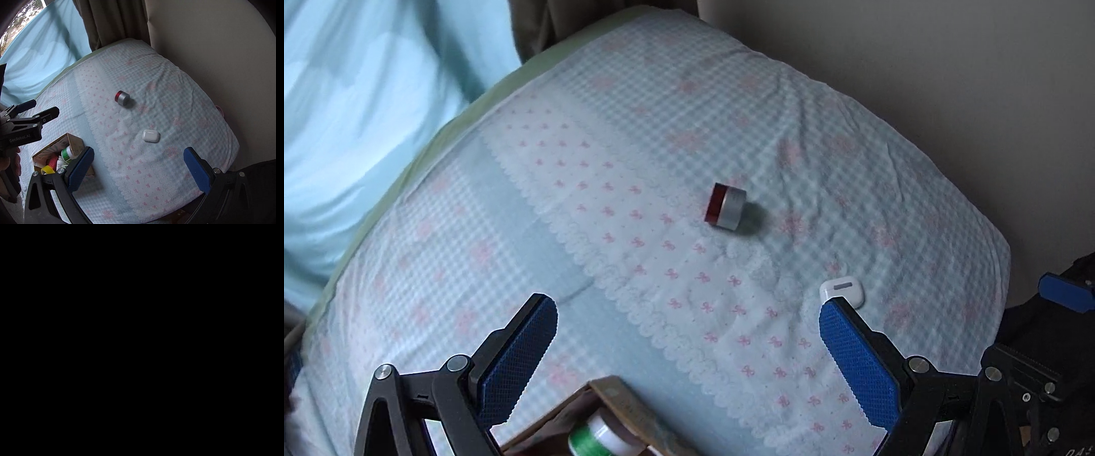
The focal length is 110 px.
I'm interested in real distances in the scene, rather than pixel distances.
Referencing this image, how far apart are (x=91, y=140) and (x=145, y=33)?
870 millimetres

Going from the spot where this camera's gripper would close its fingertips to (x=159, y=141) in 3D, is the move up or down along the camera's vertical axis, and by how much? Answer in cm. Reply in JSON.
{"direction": "down", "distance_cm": 4.7}

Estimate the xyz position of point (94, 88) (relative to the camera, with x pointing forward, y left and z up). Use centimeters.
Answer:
(49.6, 22.2, 15.2)

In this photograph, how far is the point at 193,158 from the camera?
8.9cm

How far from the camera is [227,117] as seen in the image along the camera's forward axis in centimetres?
44.9

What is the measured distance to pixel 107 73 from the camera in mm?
522

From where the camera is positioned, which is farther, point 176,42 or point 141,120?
point 176,42

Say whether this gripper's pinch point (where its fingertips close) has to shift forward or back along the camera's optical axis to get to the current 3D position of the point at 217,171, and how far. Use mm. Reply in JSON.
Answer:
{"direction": "back", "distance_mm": 67}

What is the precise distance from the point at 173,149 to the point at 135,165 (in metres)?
0.141

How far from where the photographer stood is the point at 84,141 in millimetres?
408

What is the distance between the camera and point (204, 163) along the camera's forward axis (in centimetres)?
7.6

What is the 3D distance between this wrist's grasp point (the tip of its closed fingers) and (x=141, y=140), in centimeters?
25.6

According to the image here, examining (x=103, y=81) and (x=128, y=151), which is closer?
(x=128, y=151)

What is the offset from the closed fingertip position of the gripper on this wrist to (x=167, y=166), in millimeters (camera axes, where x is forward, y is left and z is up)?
(199, -99, -131)

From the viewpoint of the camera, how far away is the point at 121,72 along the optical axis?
0.509 metres

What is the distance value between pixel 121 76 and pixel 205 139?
0.479m

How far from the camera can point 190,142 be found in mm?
346

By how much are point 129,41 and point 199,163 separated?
833 millimetres

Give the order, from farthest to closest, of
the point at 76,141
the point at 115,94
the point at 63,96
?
the point at 63,96 → the point at 115,94 → the point at 76,141

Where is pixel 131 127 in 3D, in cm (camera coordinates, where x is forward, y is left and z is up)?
(40.5, 2.5, -3.8)

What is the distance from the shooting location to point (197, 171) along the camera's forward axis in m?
0.077

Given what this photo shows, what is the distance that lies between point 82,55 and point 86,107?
2.349ft

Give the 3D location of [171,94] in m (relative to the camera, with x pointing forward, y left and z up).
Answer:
(0.429, -0.141, 0.101)

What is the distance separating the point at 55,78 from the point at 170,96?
841mm

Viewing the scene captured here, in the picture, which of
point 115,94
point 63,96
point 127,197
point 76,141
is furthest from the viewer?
point 63,96

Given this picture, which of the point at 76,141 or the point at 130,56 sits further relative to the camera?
the point at 130,56

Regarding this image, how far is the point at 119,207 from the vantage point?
0.287m
